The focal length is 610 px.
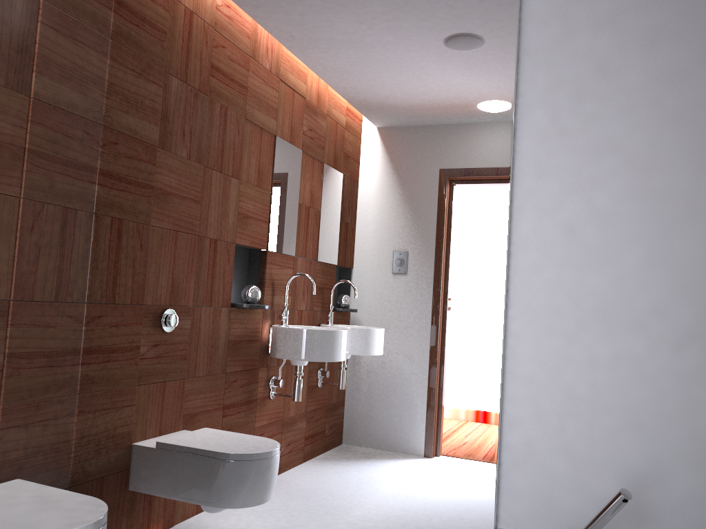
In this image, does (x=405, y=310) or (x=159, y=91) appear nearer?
(x=405, y=310)

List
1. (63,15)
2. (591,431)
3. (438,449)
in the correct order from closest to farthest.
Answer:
(591,431) < (438,449) < (63,15)

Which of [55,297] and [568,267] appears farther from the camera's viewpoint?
[55,297]

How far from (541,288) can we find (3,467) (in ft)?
5.49

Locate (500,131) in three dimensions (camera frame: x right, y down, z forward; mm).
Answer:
(398, -359, 1655)

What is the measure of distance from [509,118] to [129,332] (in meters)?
1.39

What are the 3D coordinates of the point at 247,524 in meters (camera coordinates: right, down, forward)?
(-0.32, 0.78, 1.84)

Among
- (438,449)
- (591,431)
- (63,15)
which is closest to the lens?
(591,431)

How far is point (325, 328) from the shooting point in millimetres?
1796

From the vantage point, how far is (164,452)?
1.97 metres

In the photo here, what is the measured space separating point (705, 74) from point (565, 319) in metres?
0.69

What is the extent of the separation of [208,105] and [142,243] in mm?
514

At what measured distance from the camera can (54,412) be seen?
2.03m

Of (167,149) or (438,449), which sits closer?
(438,449)

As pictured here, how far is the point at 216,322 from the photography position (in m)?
1.94

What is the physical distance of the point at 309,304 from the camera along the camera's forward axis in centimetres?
182

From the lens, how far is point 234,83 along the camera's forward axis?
78.3 inches

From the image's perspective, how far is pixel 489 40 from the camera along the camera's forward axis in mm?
1688

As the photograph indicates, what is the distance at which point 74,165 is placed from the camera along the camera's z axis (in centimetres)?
207

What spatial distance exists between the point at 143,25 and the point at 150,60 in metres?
0.14

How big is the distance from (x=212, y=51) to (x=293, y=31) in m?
0.30

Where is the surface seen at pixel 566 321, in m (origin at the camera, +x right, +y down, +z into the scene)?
(0.55, 0.15, 1.57)

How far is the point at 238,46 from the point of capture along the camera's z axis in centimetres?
200
